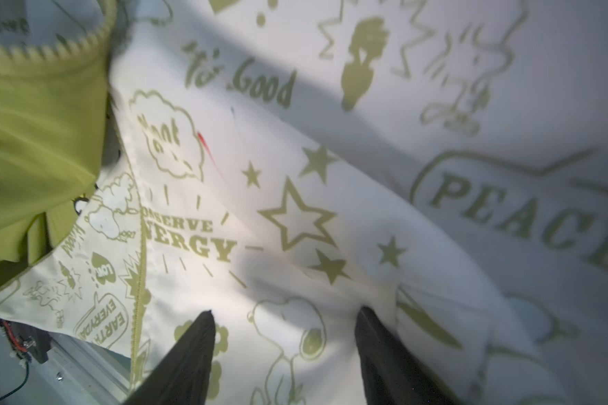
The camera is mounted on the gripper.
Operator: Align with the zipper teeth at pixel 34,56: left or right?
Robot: Left.
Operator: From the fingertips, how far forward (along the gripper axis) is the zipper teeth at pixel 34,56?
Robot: 3.4 centimetres.
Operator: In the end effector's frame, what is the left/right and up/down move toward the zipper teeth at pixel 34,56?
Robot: 8.8 centimetres left, 9.0 centimetres up.
